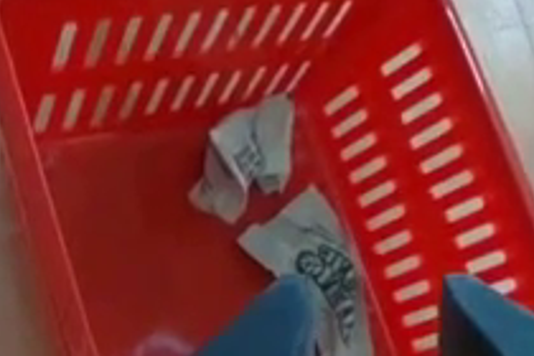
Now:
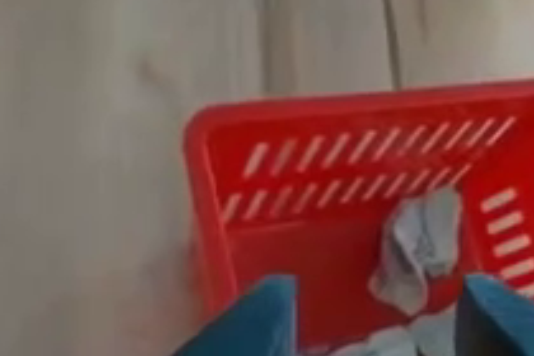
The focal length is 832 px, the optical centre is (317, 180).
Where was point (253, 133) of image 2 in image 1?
[58, 8]
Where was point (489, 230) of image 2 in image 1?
[334, 137]
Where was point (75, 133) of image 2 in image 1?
out of view
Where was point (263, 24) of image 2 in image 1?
out of view
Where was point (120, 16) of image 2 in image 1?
out of view
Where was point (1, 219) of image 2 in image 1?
out of view
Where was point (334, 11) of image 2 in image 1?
out of view
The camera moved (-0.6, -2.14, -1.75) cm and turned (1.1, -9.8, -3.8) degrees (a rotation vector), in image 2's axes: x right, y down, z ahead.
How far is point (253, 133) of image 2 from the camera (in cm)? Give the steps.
Same point in image 1: (58, 8)
Lens distortion: small
With the camera's turn undone = (58, 8) rotated by (-1.1, 9.8, 3.8) degrees = (219, 19)
Shift in y = 19 - 133 = -114 px
Pixels from centre = 19 - 180 = -161 px
Depth = (focal length * move down - pixels from centre * move ahead) / shift = (832 * (-2.14) - (-161) * (-1.75)) / (-114) = (-1780.48 - 281.75) / (-114) = -2062.23 / (-114) = 18.1 cm
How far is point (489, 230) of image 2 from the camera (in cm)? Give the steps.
Same point in image 1: (334, 137)
Lens distortion: small
With the camera's turn undone = (334, 137) rotated by (-1.1, 9.8, 3.8) degrees = (480, 158)
Shift in y = 158 - 230 = -72 px
Pixels from centre = 158 - 180 = -22 px
Depth = (focal length * move down - pixels from centre * move ahead) / shift = (832 * (-2.14) - (-22) * (-1.75)) / (-72) = (-1780.48 - 38.5) / (-72) = -1818.98 / (-72) = 25.3 cm
